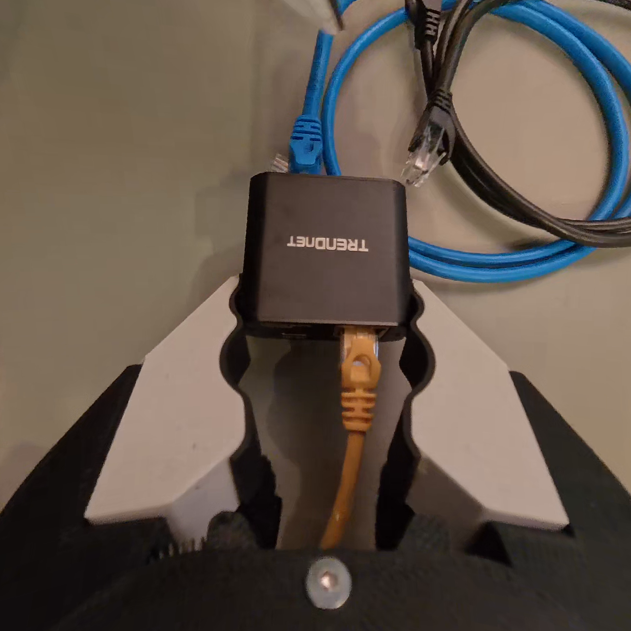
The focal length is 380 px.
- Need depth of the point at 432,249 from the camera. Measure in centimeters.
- 16 centimeters, roughly.
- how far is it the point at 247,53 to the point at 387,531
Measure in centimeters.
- I'd say 23 centimeters.
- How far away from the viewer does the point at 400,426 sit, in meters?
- I'd estimate 0.08 meters.
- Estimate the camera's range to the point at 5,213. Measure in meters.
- Depth: 0.18 meters.
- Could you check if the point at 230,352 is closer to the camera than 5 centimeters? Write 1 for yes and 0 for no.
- 0
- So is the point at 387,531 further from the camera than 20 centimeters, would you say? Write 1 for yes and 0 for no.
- 0
